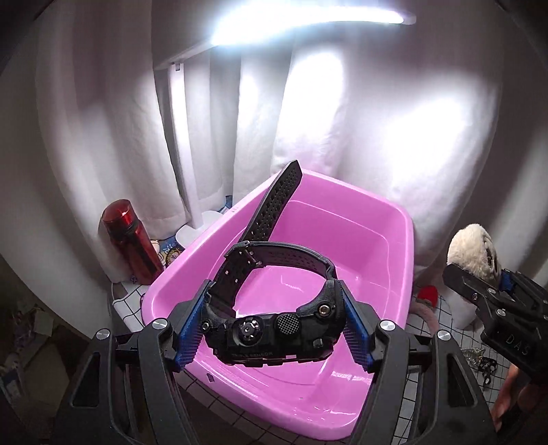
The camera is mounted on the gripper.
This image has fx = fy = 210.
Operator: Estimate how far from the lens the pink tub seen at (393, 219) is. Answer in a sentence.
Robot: The camera is 326 millimeters from the pink tub seen at (393, 219).
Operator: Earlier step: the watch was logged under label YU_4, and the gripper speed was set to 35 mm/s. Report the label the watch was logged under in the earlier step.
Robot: YU_4
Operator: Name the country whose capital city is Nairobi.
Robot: Nairobi is the capital of Kenya.
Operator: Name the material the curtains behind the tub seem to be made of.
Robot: White fabric
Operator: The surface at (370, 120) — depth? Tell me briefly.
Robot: Approximately 317 millimeters.
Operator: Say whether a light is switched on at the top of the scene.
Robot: Yes, a bright light is on at the top.
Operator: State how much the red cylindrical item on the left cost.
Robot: Can't tell from the photo
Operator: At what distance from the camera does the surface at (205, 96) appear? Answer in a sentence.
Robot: The camera is 345 millimeters from the surface at (205, 96).
